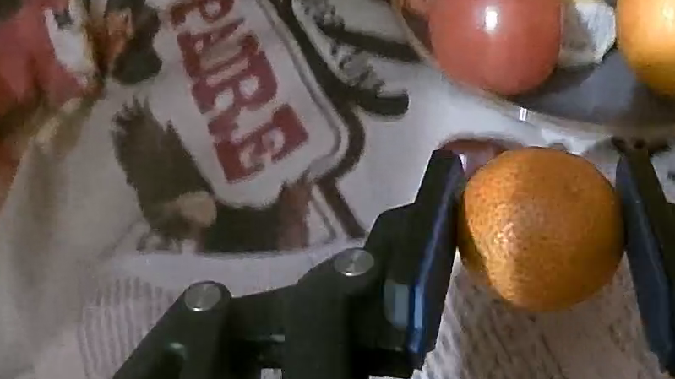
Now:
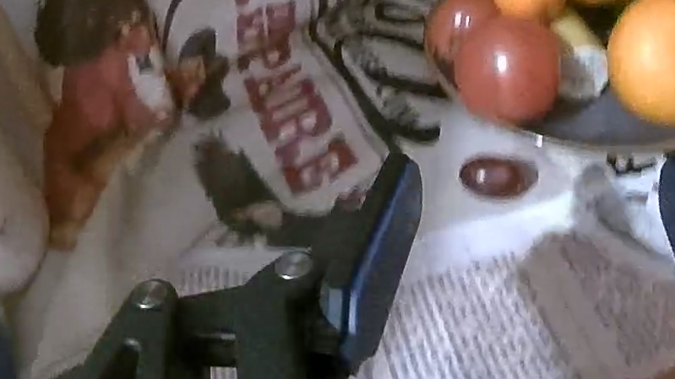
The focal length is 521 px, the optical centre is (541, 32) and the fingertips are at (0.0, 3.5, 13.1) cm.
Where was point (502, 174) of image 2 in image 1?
[487, 158]
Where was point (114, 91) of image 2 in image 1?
[31, 53]
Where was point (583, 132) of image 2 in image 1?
[584, 107]
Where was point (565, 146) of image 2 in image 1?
[562, 124]
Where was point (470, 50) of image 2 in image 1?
[448, 2]
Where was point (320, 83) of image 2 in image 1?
[265, 40]
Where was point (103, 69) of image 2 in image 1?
[19, 27]
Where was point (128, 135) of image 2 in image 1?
[47, 105]
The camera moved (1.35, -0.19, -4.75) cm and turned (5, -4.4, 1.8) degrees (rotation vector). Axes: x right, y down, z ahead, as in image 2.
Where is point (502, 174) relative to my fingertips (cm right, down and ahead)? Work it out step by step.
In image 1: (487, 158)
Lens distortion: small
With the camera's turn undone = (487, 158) rotated by (-5, 4.4, -1.8) degrees = (531, 208)
Parallax in y = 208 - 174 = 34 px
Pixels from centre = 208 - 32 = 176 px
Depth = (focal length * move down - pixels from centre * move ahead) / parallax = (521 * (-0.19) - 176 * (-4.75)) / 34 = (-98.99 - (-836)) / 34 = 737.01 / 34 = 21.7 cm
Right of the camera ~ -1.7 cm
Down from the camera ~ 6.1 cm
Offset = (right, down, depth) - fingertips = (-1.7, 6.1, 21.7) - (0.0, 3.5, 13.1) = (-1.7, 2.6, 8.6) cm
Between the fingers? no
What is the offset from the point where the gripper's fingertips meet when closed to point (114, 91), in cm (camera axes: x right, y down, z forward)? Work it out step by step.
In image 1: (31, 53)
Lens distortion: too large to triangulate
Estimated depth ~ 21.5 cm
Right of the camera ~ -23.8 cm
Down from the camera ~ 3.3 cm
Offset = (right, down, depth) - fingertips = (-23.8, 3.3, 21.5) - (0.0, 3.5, 13.1) = (-23.8, -0.2, 8.4) cm
Between the fingers? no
